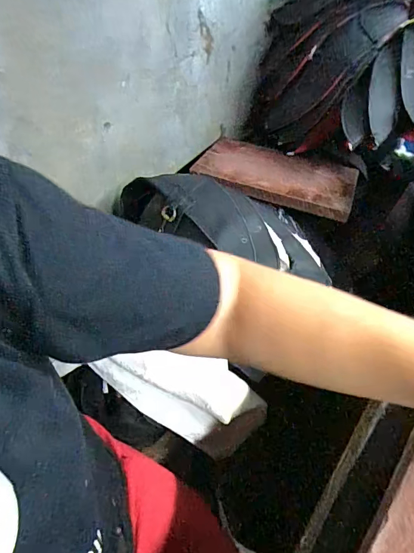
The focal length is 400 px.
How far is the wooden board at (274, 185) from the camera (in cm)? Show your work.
Edge pixels: (201, 155), (353, 196)
Physical span ≈ 28.9 cm
Apparent span = √((353 - 201)² + (196 - 155)²) = 157 px
Depth = focal length × physical span / apparent span = 400 × 28.9 / 157 = 73.6 cm
